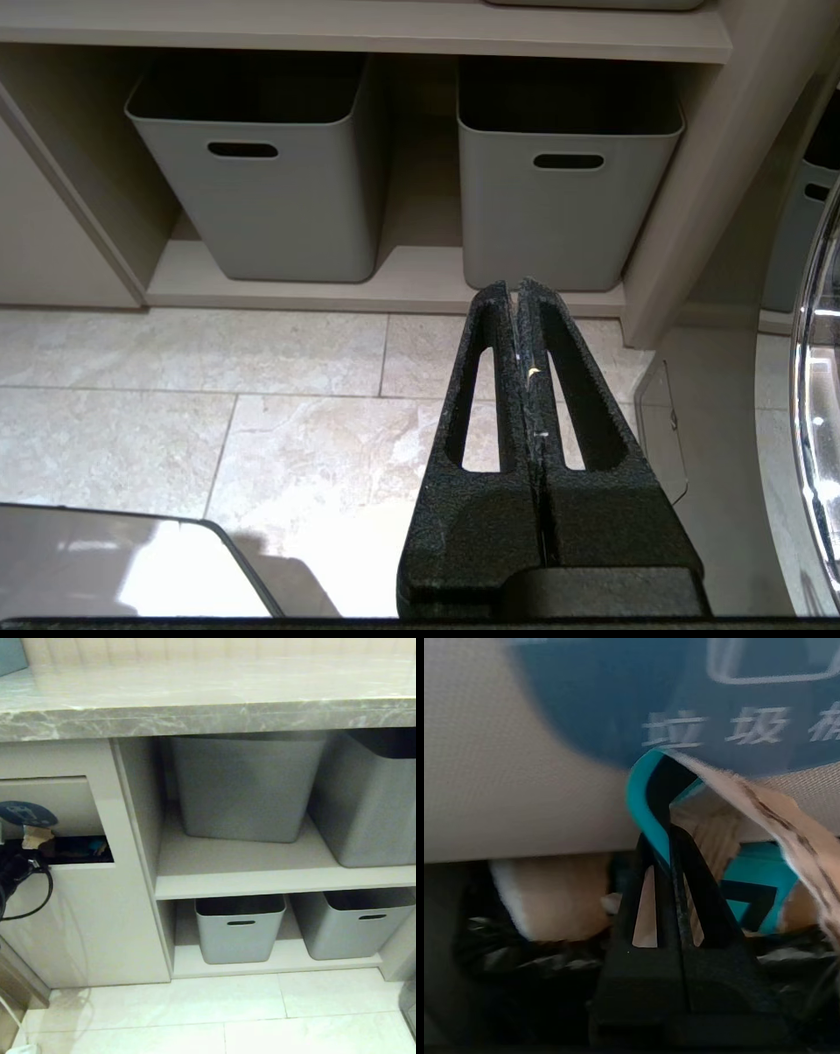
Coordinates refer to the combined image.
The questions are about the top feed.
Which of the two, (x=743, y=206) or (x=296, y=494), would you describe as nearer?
(x=743, y=206)

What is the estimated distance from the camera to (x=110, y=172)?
0.771m

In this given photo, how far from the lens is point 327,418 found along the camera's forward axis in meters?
0.782

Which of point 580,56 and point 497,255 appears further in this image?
point 497,255

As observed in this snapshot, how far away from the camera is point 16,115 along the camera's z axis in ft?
2.034

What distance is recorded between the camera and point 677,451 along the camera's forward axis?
58.4 cm

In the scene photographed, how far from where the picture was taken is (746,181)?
515 mm

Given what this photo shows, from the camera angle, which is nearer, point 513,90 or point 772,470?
point 772,470

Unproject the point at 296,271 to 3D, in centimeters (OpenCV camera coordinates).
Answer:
(-17.9, -6.4, 84.2)

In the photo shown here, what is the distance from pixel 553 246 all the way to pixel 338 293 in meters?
0.326

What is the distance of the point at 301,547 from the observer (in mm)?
687

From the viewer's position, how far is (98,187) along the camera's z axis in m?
0.750

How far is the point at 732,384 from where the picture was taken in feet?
1.484

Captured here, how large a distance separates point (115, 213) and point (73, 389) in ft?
0.838

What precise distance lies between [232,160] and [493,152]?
0.987 ft

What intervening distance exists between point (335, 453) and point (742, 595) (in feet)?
1.626

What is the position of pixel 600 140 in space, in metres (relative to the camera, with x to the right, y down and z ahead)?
(0.193, -0.187, 0.585)
